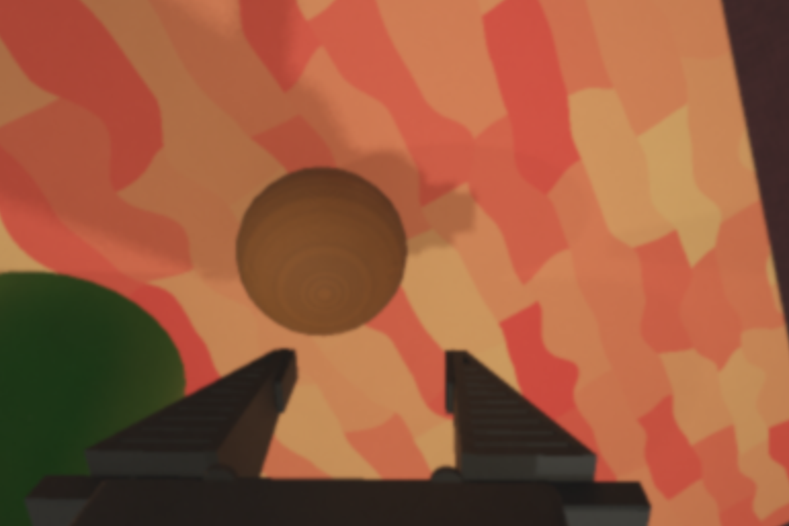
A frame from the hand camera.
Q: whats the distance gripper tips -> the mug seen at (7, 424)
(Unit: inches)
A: 3.4 in
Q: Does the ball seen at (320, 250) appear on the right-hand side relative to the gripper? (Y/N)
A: N
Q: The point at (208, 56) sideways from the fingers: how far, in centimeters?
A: left 5.1 cm
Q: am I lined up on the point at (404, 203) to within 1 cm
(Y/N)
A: N
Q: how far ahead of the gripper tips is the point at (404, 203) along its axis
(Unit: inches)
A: 2.8 in
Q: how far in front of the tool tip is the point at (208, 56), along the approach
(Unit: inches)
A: 2.1 in
